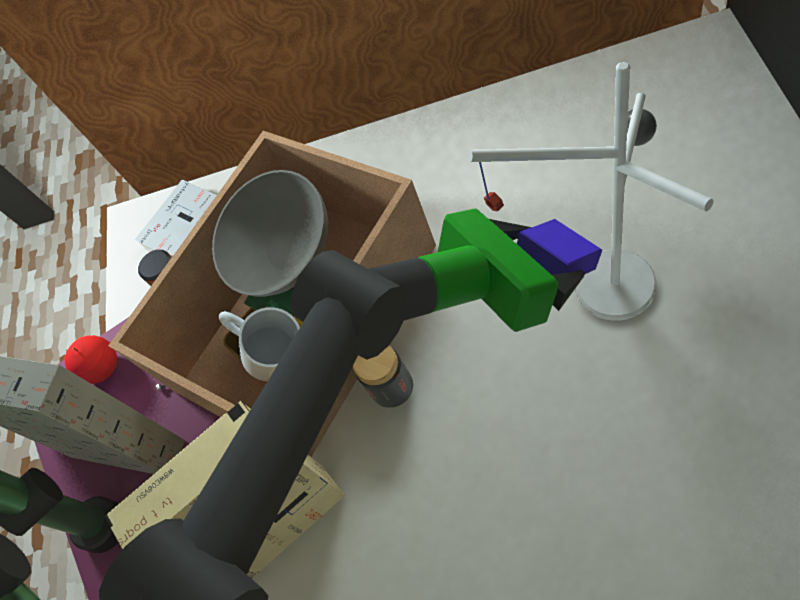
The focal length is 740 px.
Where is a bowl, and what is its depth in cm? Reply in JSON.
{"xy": [269, 233], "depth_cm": 105.2}
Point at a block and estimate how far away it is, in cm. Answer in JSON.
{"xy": [559, 248], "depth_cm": 69.4}
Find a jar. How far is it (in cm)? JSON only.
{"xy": [385, 378], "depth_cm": 94.3}
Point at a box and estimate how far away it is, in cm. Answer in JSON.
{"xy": [80, 418], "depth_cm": 86.7}
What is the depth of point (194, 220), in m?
1.231
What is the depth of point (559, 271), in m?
0.686
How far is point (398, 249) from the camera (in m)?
1.024
